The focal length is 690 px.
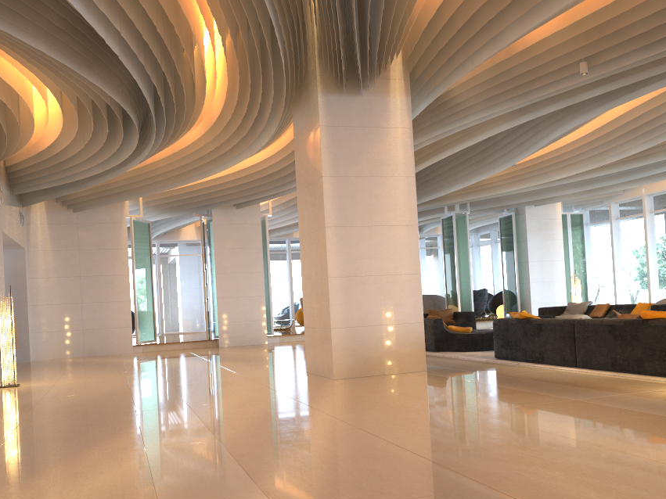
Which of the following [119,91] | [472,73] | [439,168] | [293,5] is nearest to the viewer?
[293,5]

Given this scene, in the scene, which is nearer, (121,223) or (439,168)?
(439,168)

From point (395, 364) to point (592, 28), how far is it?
4560mm

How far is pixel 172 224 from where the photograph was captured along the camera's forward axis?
69.0 ft

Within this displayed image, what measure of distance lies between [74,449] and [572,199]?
681 inches

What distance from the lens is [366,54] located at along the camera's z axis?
8495 millimetres

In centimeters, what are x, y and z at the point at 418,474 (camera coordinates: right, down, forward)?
(45, 118, 356)

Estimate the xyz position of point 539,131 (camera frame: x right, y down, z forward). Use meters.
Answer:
(3.57, -2.03, 12.09)

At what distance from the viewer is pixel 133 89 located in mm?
9046

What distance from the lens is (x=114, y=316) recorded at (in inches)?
673

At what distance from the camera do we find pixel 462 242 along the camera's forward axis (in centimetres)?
2053

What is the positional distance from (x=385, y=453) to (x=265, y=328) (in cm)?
1396

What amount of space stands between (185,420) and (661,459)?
3.77 meters

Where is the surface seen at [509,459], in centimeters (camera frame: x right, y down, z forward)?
(98, 116, 377)

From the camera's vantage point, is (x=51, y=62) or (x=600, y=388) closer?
(x=600, y=388)

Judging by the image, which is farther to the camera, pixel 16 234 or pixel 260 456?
pixel 16 234

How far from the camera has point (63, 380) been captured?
10444mm

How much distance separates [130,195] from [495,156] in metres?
7.96

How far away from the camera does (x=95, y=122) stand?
11.7 m

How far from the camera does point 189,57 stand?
828 cm

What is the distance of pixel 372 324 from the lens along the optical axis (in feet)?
28.3

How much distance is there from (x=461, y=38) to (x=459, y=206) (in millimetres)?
12964

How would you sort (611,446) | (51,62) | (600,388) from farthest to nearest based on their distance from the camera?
(51,62)
(600,388)
(611,446)
